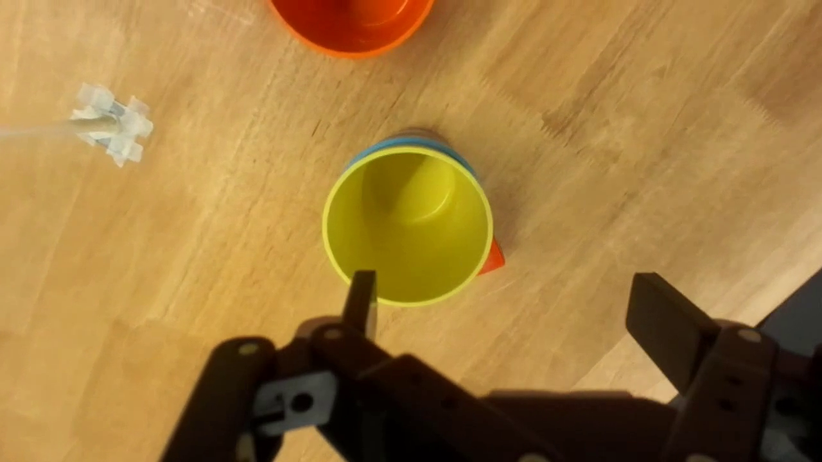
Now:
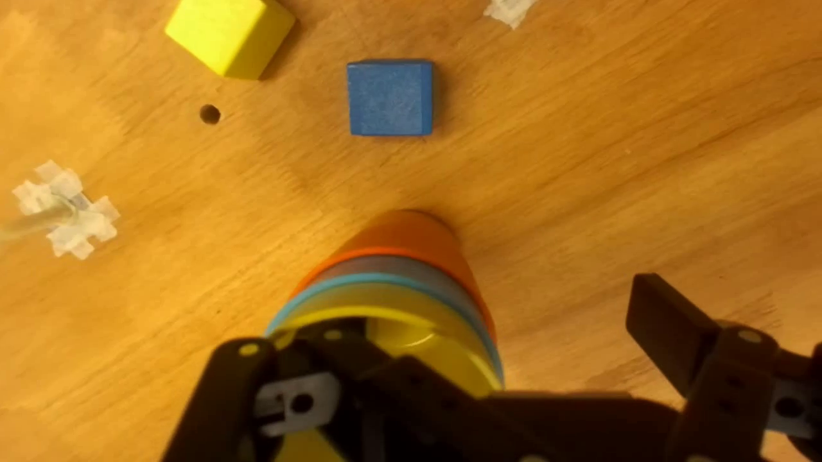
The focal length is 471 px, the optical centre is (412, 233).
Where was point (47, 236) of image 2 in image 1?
[107, 152]
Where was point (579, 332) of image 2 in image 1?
[550, 38]
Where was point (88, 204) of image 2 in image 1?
[124, 108]
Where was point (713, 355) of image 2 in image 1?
on the gripper
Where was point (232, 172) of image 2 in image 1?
[212, 26]
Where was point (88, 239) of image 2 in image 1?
[136, 140]
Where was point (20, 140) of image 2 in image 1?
[57, 77]
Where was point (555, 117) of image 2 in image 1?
out of view
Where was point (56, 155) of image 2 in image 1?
[87, 76]
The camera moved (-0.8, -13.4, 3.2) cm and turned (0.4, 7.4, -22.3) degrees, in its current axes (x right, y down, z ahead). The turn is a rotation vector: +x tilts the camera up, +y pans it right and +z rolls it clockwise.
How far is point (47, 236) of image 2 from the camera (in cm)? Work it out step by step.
In image 1: (107, 152)
Lens distortion: small
Corrected for the turn = (107, 152) rotated by (-0.4, -7.4, 22.3) degrees = (75, 16)
Disparity in y = 16 - 236 = -220 px
Pixels from centre = 16 - 233 = -217 px
Depth = (focal length × move down - pixels from centre × move ahead) / disparity = (471 × (-13.4) - (-217) × 3.2) / (-220) = (-6311.4 - (-694.4)) / (-220) = -5617 / (-220) = 25.5 cm
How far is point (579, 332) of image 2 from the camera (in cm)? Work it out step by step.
In image 1: (550, 38)
Lens distortion: small
Corrected for the turn = (550, 38) rotated by (-0.4, -7.4, 22.3) degrees = (547, 102)
Disparity in y = 102 - 332 = -230 px
Pixels from centre = 102 - 233 = -131 px
Depth = (focal length × move down - pixels from centre × move ahead) / disparity = (471 × (-13.4) - (-131) × 3.2) / (-230) = (-6311.4 - (-419.2)) / (-230) = -5892.2 / (-230) = 25.6 cm
